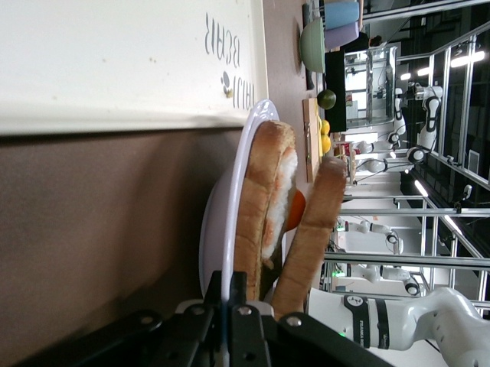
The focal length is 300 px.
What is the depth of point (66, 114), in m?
0.102
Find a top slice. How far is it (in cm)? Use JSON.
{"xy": [312, 233], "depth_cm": 19.3}
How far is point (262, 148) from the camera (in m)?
0.181
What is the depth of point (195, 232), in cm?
19.2
